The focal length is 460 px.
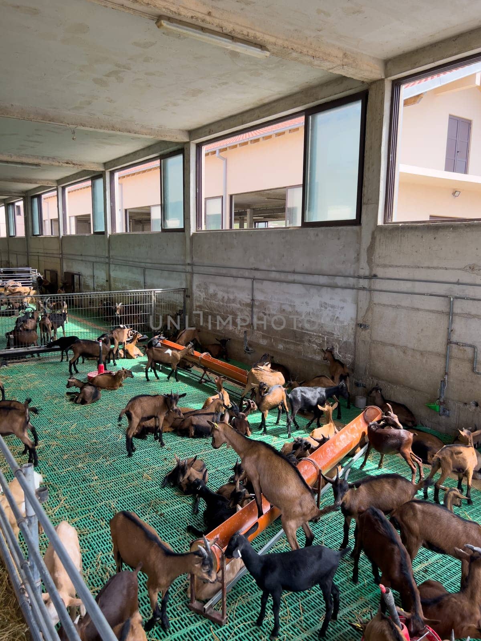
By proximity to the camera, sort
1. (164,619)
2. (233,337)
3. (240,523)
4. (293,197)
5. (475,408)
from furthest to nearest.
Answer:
1. (293,197)
2. (233,337)
3. (475,408)
4. (240,523)
5. (164,619)

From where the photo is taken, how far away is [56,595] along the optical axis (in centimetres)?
177

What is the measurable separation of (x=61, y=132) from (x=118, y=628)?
39.8 ft

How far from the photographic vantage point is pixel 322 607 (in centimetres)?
325

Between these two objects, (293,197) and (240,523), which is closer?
(240,523)

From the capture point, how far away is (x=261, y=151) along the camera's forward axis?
14.9 metres

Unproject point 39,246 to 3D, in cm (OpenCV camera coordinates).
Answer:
(-1015, -372, 2338)

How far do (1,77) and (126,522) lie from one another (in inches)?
300

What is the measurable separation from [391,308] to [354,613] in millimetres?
4483

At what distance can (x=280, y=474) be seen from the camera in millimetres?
3691

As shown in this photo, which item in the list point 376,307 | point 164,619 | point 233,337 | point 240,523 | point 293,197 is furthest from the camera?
point 293,197

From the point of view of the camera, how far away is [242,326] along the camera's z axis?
9.79m

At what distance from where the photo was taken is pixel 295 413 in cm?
612

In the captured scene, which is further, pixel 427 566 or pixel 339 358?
pixel 339 358

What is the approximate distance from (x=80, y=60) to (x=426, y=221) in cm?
556

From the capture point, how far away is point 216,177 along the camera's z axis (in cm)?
1630

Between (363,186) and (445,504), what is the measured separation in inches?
189

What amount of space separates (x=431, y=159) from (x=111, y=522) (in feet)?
41.2

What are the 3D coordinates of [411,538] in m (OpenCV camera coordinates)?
(1.25, 1.60, 3.40)

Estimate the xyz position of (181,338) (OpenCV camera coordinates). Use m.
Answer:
(-1.27, 0.39, 10.03)

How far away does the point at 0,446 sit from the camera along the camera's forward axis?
280cm

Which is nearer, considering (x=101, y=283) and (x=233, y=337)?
(x=233, y=337)

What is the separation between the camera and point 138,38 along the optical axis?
6062 millimetres
